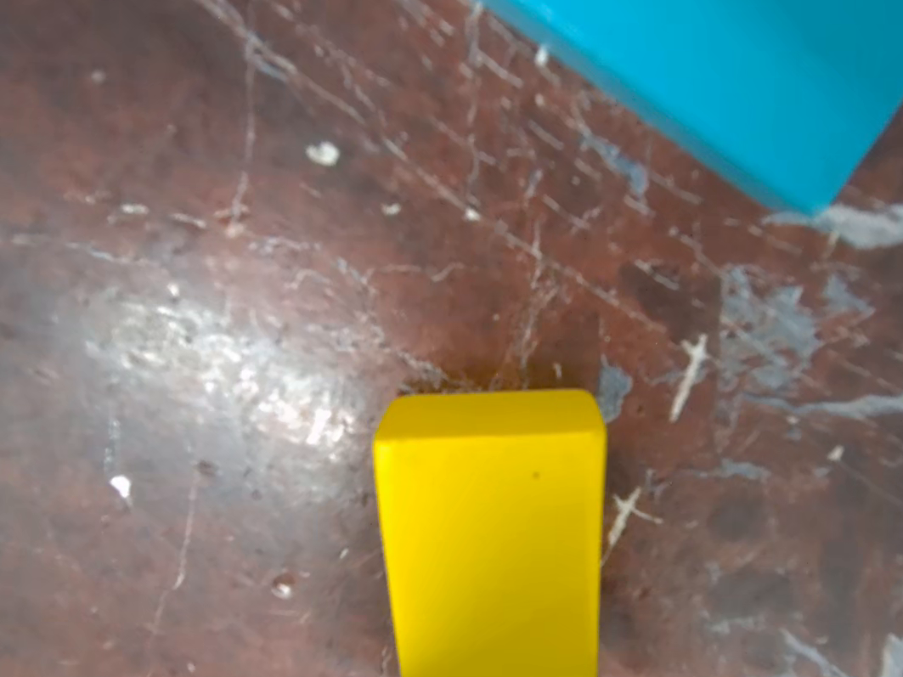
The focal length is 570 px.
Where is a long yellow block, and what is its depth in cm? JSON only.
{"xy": [488, 463], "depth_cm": 7.2}
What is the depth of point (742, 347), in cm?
8.4
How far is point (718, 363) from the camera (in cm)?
8.5
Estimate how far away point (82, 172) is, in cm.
7.4
